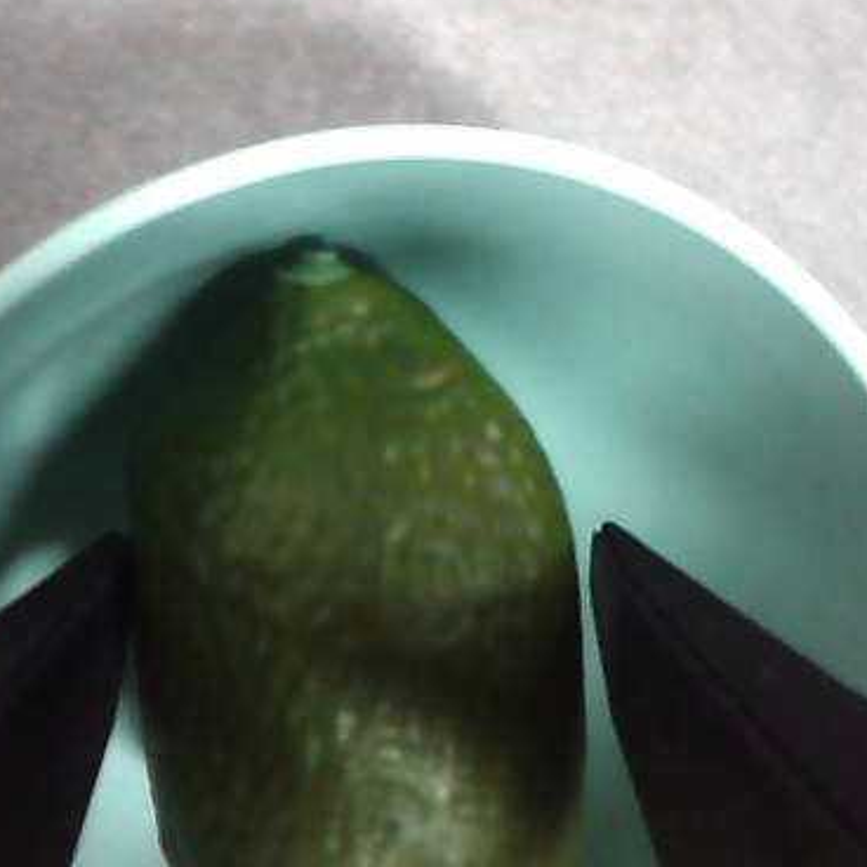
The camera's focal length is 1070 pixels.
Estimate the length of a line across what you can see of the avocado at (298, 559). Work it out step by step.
Real span: about 4.4 cm
Edges: (138, 566), (571, 548)
Apparent span = sqrt((571 - 138)^2 + (566 - 548)^2) = 433 px
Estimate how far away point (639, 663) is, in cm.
10.3
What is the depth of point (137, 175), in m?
0.151
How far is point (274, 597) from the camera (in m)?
0.098
